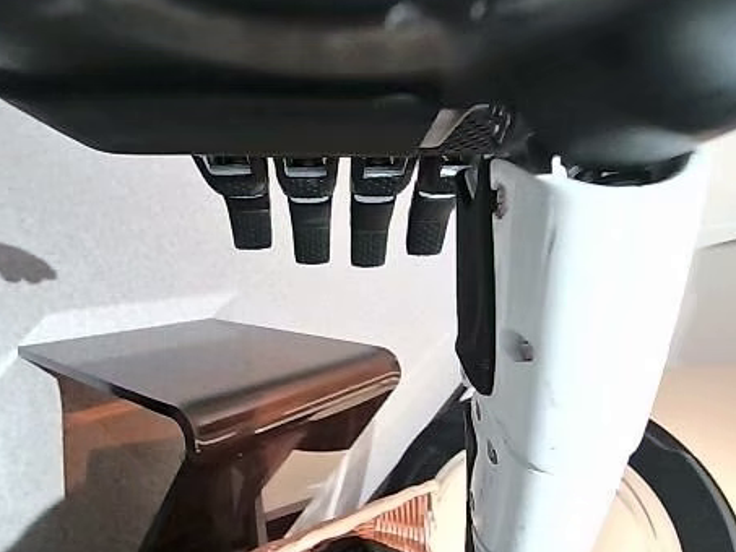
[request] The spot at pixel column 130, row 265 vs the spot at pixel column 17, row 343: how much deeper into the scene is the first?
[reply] about 0.114 m
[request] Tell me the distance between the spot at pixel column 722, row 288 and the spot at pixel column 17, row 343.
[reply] about 1.555 m
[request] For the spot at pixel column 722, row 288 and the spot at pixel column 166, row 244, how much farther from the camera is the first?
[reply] about 0.639 m
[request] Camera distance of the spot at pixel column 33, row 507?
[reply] about 0.589 m
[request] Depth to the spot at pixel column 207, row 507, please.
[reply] about 0.436 m
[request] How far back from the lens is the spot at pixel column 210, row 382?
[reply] about 0.445 m
